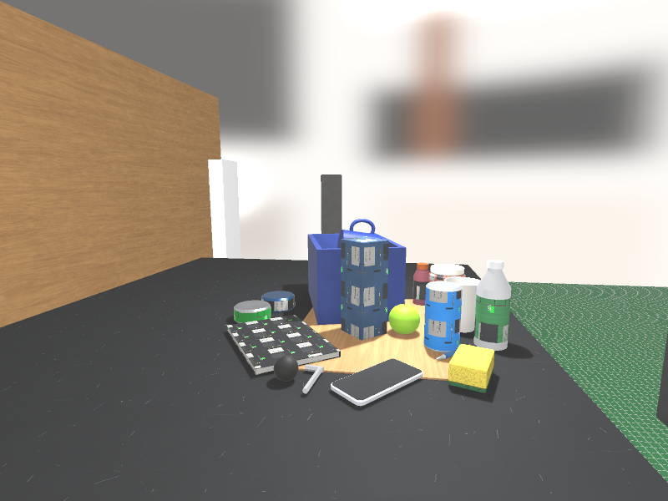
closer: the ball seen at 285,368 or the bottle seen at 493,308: the ball
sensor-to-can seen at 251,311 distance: 0.873 m
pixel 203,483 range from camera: 0.406 m
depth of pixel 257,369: 0.636 m
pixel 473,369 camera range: 0.578 m
